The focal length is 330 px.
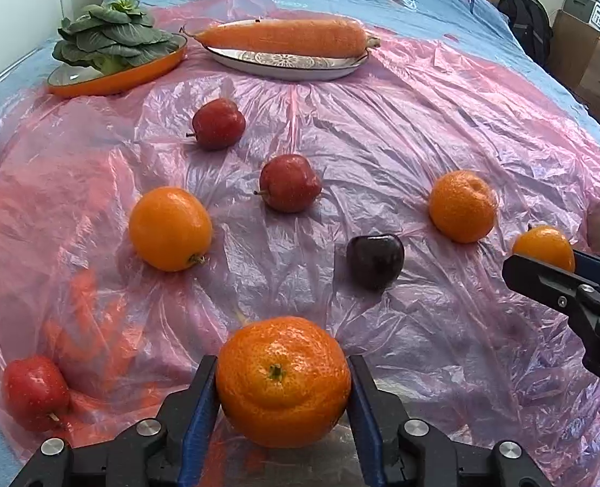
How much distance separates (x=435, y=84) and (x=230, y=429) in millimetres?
385

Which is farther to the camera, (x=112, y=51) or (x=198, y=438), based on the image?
(x=112, y=51)

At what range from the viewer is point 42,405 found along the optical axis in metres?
0.092

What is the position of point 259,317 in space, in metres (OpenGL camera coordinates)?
(-0.018, -0.032, -0.143)

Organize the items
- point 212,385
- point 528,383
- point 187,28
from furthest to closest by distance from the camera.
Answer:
point 187,28 → point 528,383 → point 212,385

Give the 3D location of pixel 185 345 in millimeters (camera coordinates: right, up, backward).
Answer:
(-49, -43, -130)

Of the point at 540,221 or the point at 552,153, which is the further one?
the point at 552,153

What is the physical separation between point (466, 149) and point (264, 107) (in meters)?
0.165

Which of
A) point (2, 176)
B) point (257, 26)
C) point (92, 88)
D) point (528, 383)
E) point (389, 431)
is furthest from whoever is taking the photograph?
point (257, 26)

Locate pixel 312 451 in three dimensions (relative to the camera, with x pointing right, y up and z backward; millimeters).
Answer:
(6, -80, -111)

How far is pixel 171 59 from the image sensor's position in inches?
11.67

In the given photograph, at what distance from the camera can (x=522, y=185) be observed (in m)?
0.229

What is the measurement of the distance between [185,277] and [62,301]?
0.063 metres

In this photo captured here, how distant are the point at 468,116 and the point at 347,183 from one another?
0.179 metres

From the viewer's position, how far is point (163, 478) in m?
0.057

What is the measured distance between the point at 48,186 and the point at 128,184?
56mm

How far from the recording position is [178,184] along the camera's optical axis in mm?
183

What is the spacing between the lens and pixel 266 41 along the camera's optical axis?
11.99 inches

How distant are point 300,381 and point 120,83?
1.039ft

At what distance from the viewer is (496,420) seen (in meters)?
0.119

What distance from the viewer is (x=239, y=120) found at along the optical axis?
0.209 metres

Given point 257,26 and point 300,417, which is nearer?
point 300,417

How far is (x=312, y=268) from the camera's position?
0.161m
